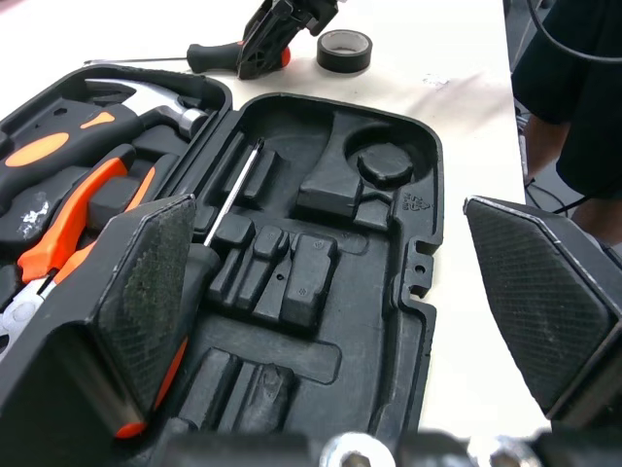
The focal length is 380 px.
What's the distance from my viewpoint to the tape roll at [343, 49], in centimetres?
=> 36.9 centimetres
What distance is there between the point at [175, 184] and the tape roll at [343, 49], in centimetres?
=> 23.7 centimetres
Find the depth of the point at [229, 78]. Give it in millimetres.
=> 363 millimetres
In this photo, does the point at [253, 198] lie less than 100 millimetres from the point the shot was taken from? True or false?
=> false
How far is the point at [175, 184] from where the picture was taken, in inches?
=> 8.7 inches
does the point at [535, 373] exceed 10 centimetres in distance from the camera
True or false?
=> false
